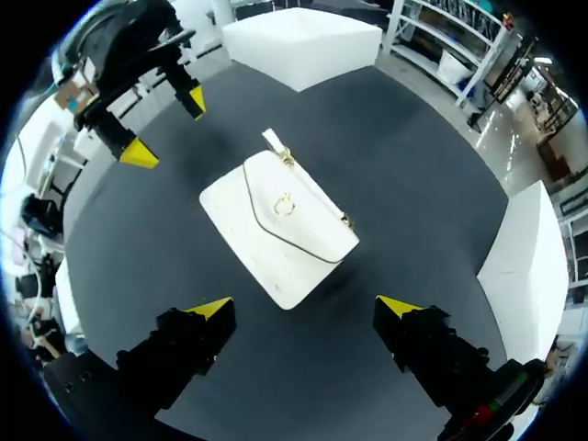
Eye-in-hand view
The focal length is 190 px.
(1) Give me the range from the camera to the spot at (352, 236). Use inches.
Solution: It's 9.5 in away.
(2) I want to know how far the spot at (155, 118) is from the spot at (352, 236). Use inches.
Solution: Best guess: 24.6 in.
(3) Calculate the distance from the spot at (403, 134) to the spot at (358, 189). Use inches.
Solution: Roughly 7.4 in.
(4) Tell me which of the spot at (358, 189) and the spot at (155, 118) sits nearer to the lens.
Solution: The spot at (358, 189) is the nearer one.
(5) How far is the spot at (399, 242) from me, looking through this camera, in inches?
Solution: The spot at (399, 242) sits about 11.4 in away.
(6) For my depth test, please say which of the spot at (363, 249) and the spot at (166, 130) is the farther object.
Solution: Probably the spot at (166, 130).
(7) Where along the depth axis is the spot at (403, 134), counting from the camera, in inches?
Solution: Roughly 13.6 in.
(8) The spot at (363, 249) to the spot at (399, 242), how far, in inches?
Solution: It comes to 2.5 in.
